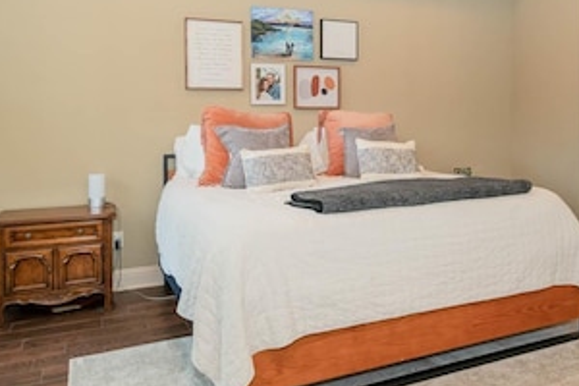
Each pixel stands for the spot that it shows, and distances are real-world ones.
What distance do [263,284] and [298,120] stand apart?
2454 mm

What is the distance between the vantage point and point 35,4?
12.3 feet

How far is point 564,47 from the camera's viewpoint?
4399 millimetres

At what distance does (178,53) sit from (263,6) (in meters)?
0.73

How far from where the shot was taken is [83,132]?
12.9 feet

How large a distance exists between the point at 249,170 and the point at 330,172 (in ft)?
2.58

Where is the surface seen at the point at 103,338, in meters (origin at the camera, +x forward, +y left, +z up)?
(3.24, 0.96, -0.76)

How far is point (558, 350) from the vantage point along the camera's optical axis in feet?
8.80

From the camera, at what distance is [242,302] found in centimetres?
212

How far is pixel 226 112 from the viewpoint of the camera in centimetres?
379

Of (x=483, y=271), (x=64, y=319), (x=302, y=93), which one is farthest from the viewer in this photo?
(x=302, y=93)

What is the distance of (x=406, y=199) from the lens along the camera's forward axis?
249cm

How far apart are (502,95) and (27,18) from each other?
3934 millimetres

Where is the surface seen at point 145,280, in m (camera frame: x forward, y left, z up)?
(4.15, 0.97, -0.59)

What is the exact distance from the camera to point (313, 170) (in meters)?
3.70

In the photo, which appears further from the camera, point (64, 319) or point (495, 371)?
point (64, 319)

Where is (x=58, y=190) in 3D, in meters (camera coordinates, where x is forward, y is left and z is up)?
(3.92, 1.48, 0.04)

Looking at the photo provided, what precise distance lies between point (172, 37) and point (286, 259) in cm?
243

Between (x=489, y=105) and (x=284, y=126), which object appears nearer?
(x=284, y=126)

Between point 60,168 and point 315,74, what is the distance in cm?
192

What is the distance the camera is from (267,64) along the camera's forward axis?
4.27 metres

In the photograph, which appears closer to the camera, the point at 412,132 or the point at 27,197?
the point at 27,197

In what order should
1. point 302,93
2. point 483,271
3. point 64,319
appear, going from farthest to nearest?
point 302,93 > point 64,319 > point 483,271
